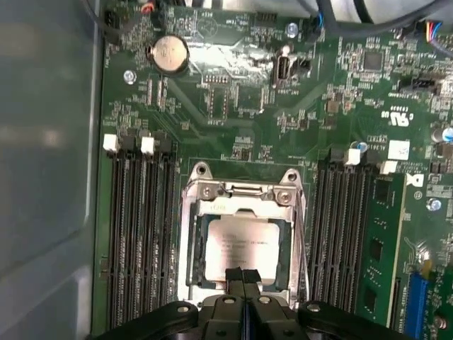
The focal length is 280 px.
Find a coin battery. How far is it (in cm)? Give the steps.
Position in the image: (169, 54)
Opposite edges: (156, 39), (185, 69)
Apparent size = sqrt((185 - 156)^2 + (69 - 39)^2) = 42 px
True size ≈ 2.3 cm
Distance from the camera = focal length * true size / apparent size = 280 * 2.3 / 42 = 15.3 cm
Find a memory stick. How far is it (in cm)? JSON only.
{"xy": [379, 248], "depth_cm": 15.8}
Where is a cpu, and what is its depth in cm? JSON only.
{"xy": [243, 245], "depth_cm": 16.9}
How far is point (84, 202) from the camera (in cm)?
16.3
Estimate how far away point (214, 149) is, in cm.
17.3
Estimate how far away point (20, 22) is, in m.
0.103
